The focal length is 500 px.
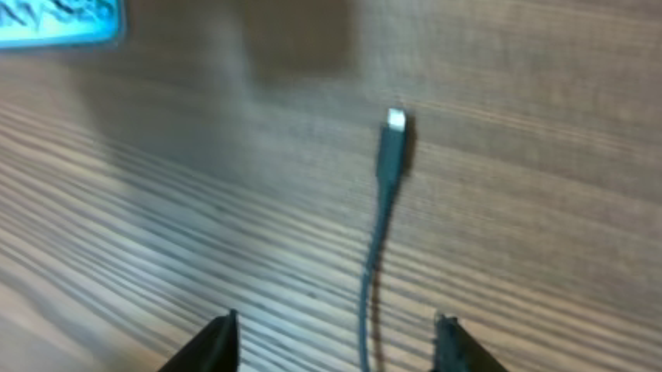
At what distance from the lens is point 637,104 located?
17.9 cm

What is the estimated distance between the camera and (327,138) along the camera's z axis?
23.2 cm

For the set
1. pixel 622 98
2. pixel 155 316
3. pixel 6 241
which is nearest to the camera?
pixel 622 98

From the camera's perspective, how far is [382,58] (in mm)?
215

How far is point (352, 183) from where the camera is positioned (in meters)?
0.230

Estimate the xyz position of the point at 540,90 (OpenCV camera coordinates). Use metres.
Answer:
(0.081, -0.037, 0.192)

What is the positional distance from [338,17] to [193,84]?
8.6cm

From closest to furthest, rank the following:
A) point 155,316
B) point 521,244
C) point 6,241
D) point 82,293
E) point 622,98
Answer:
point 622,98, point 521,244, point 155,316, point 82,293, point 6,241

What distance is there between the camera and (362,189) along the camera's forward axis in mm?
229

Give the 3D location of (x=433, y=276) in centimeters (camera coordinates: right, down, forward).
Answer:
(4.5, 4.0, 22.3)

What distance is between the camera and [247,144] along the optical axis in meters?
0.250

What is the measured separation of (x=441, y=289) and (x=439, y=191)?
0.142ft

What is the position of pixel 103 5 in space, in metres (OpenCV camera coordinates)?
(-0.070, -0.055, 0.151)

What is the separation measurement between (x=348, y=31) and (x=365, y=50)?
0.012 m

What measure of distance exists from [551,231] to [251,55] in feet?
0.509

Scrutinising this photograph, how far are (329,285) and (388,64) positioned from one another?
0.108 metres

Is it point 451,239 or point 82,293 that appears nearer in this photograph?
point 451,239

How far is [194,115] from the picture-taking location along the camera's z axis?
26.0cm

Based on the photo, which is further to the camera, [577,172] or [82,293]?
[82,293]

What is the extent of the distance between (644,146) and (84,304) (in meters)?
0.315

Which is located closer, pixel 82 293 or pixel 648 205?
pixel 648 205

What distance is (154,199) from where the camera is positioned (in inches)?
11.07

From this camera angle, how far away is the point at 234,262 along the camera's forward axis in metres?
0.266
